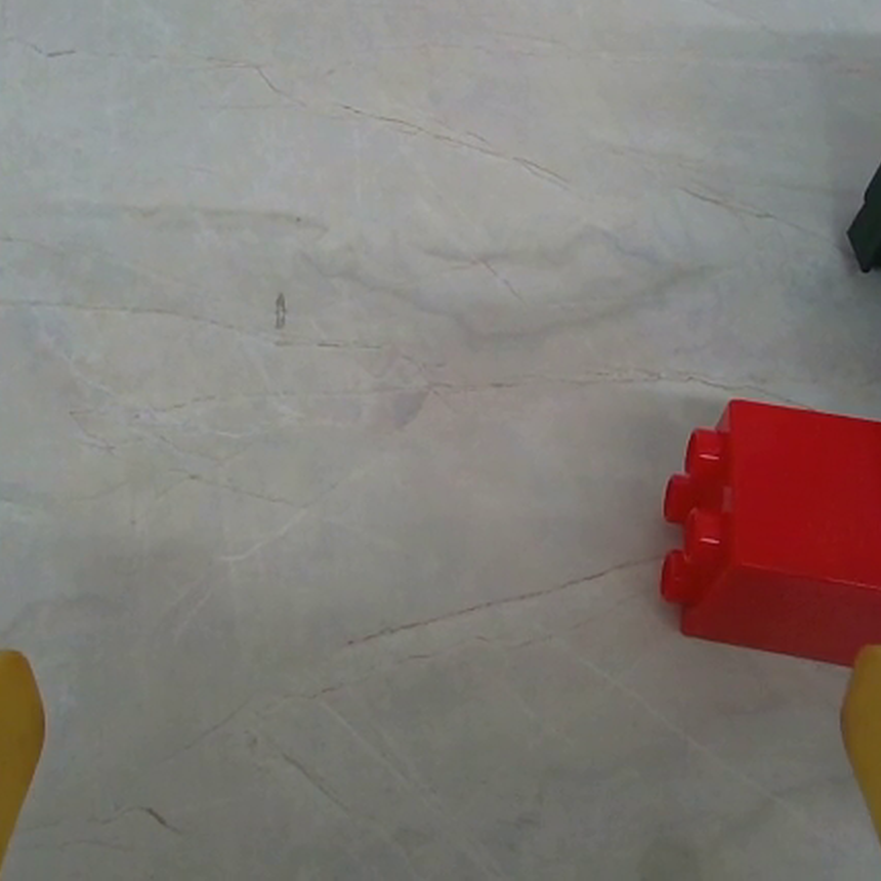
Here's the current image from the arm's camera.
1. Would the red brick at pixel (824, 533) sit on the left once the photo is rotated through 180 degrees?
Yes.
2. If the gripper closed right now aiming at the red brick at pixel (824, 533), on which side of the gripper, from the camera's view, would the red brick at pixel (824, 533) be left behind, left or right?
Right.
